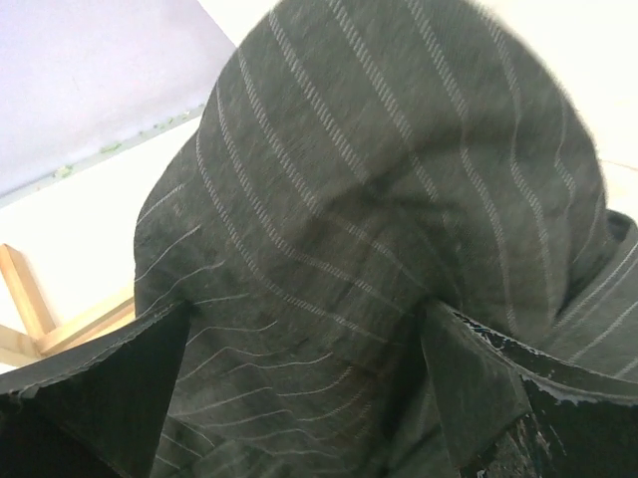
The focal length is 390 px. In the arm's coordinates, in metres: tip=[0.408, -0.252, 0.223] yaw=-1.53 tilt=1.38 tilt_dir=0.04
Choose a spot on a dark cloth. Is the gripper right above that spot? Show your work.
Dark cloth: at (313, 206)
Spot straight below the gripper: (302, 307)
Gap right in the picture ≈ 0.005 m
Gap up in the picture ≈ 0.011 m
Picture right, in the arm's axes = (cos(yaw), sin(yaw)) = (cos(-1.53), sin(-1.53)) = (0.041, -0.999)
Picture up, in the arm's axes = (-sin(yaw), cos(yaw)) = (0.999, 0.041)
Move = gap right * picture right + gap up * picture up = 0.005 * (0.041, -0.999) + 0.011 * (0.999, 0.041) = (0.011, -0.005) m
Goal = tip + move = (0.408, -0.252) + (0.011, -0.005) = (0.419, -0.257) m
Distance to move = sqrt(0.011^2 + (-0.005)^2) = 0.012 m
Lined up (within 0.02 m)? 0.012 < 0.02, so yes
